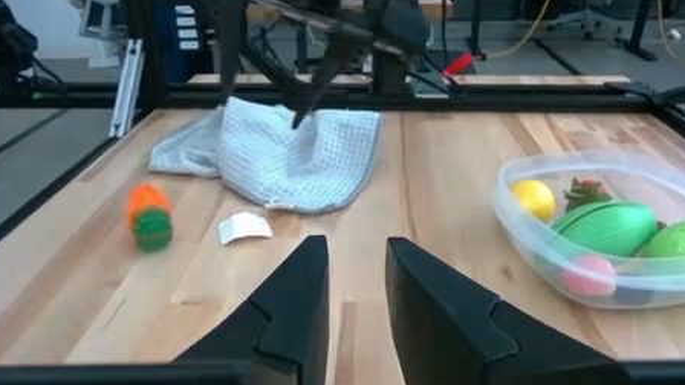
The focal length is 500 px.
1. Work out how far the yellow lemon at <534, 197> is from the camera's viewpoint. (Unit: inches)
16.5
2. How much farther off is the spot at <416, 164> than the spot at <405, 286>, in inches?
18.9
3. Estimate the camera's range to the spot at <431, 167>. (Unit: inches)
22.3
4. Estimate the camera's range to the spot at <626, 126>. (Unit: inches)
26.2
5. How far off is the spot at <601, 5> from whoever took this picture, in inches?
168.5
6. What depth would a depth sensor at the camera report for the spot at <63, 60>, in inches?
139.3
